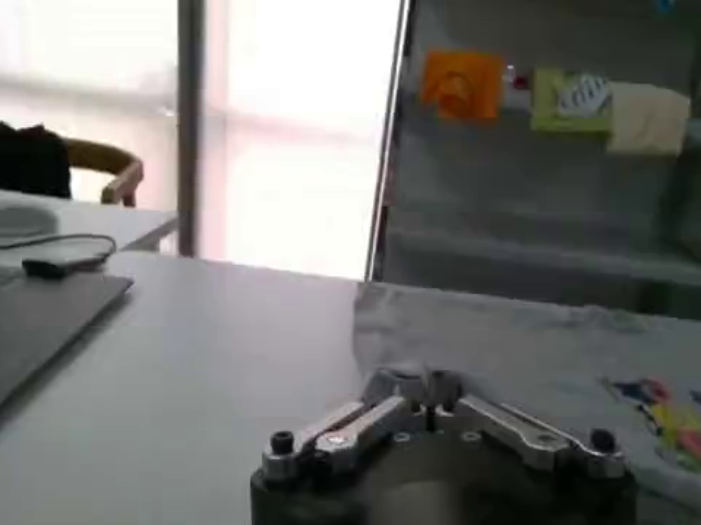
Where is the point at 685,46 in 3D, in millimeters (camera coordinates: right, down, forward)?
(1008, -654, 1359)

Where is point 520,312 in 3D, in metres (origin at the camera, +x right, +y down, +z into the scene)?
(0.224, 0.066, 0.617)

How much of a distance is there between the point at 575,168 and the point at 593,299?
17.47 inches

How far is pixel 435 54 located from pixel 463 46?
418 millimetres

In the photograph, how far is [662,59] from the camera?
137.6 centimetres

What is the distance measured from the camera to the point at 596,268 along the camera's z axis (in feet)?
3.853

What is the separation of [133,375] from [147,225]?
16.87 inches

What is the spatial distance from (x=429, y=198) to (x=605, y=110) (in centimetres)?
58.8

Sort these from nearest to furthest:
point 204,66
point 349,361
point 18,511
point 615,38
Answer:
1. point 18,511
2. point 349,361
3. point 615,38
4. point 204,66

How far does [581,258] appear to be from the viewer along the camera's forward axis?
1.168m

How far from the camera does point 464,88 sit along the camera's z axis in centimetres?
106.1

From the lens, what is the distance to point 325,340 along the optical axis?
1.607ft

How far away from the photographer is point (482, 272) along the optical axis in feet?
5.099

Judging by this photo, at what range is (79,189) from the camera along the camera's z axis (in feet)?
6.033

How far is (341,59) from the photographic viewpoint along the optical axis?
1618 millimetres

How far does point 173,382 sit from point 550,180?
138.7cm

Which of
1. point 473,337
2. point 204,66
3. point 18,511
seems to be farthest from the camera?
point 204,66

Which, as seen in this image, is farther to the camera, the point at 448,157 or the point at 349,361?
the point at 448,157

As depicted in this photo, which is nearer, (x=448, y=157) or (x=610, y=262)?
(x=610, y=262)

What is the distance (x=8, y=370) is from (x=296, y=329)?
23.4cm

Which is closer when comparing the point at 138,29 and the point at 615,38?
the point at 615,38

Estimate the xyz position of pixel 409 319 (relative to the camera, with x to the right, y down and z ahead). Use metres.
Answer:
(0.069, 0.067, 0.560)

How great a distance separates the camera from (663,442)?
1.235ft
